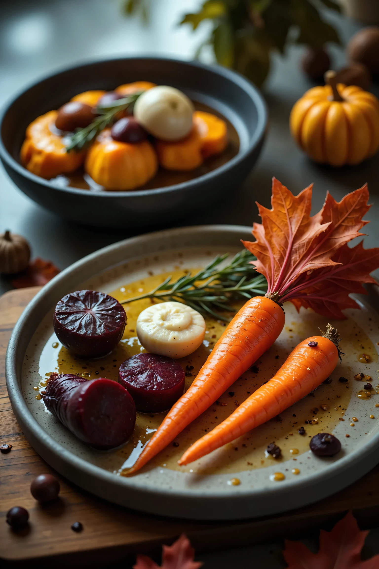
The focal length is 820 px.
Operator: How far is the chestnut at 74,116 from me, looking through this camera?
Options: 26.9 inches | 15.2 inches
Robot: 26.9 inches
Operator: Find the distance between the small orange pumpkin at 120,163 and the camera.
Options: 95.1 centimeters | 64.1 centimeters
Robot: 64.1 centimeters
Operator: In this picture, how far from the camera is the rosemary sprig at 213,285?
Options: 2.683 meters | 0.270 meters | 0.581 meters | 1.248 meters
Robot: 0.581 meters
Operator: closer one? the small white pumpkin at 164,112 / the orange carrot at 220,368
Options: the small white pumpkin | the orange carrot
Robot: the orange carrot
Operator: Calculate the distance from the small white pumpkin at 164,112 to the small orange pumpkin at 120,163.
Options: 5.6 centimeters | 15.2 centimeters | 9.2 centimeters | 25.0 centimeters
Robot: 5.6 centimeters
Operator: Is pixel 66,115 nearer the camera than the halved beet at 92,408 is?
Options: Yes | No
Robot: No
